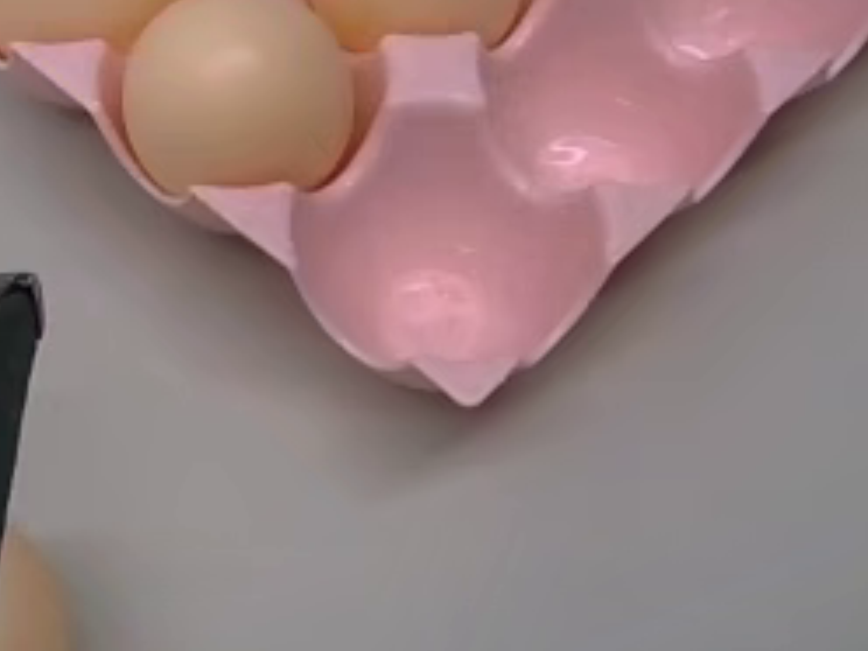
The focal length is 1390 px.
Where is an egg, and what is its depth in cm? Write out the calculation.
Position in the image: (236, 82)
Opposite edges: (122, 94), (349, 82)
Size in pixels = √((349 − 122)² + (94 − 82)²) = 227 px
Physical size ≈ 3.6 cm
Distance from the camera = focal length × physical size ÷ size in pixels = 1390 × 3.6 ÷ 227 = 22.0 cm
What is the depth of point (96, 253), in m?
0.238
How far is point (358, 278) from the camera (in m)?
0.222
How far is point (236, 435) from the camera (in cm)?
21.5
